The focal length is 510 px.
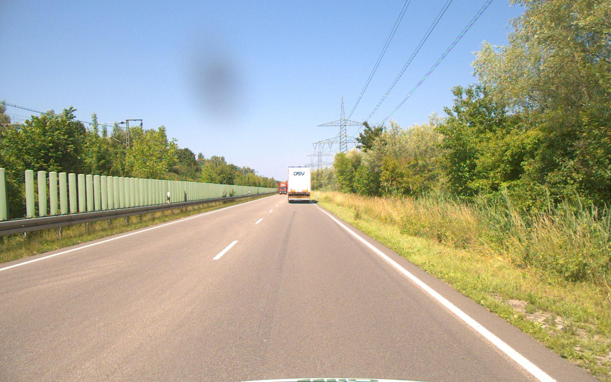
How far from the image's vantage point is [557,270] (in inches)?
348

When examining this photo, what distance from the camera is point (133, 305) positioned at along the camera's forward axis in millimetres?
6769

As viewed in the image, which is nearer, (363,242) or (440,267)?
(440,267)

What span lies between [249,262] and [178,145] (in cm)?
2805

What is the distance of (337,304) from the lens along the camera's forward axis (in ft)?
22.5

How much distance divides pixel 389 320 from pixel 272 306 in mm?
1598

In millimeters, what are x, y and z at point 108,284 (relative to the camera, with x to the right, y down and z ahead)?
(-3252, 1480, 8258)

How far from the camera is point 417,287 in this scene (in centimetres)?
804

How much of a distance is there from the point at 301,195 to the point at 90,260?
149ft

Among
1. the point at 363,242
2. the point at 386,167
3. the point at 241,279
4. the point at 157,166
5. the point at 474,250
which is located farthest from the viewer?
the point at 386,167

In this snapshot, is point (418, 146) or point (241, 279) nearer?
point (241, 279)

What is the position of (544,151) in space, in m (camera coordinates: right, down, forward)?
(6.52, -0.97, 14.33)

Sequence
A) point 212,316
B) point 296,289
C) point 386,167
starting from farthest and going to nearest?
point 386,167 > point 296,289 > point 212,316

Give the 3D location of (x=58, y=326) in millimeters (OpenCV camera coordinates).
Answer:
(-2827, 1482, 5753)

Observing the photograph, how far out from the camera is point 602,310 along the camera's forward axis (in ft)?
21.4

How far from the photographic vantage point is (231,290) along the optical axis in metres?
7.80

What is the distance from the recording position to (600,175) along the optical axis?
39.0ft

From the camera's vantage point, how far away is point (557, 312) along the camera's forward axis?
248 inches

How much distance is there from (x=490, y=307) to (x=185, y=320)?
12.8ft

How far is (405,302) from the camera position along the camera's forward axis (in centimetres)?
698

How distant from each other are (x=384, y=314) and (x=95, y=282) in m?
4.92

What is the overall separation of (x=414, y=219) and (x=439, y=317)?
13.4 meters
